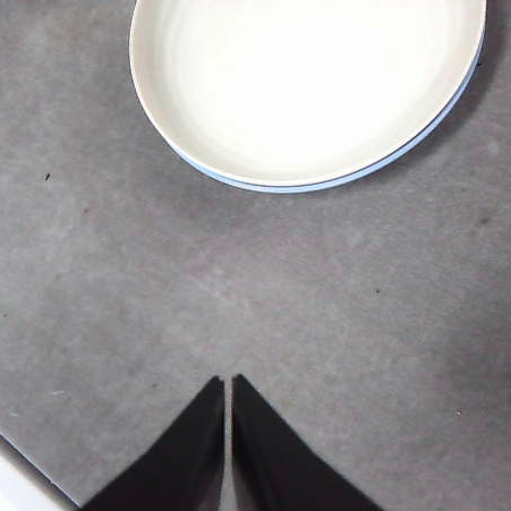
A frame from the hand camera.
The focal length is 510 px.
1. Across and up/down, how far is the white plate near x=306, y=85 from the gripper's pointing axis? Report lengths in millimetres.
The sideways and vertical offset from the gripper's axis to the white plate near x=306, y=85 is 48 mm to the right and 64 mm up.
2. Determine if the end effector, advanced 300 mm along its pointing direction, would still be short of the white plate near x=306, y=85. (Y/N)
N.
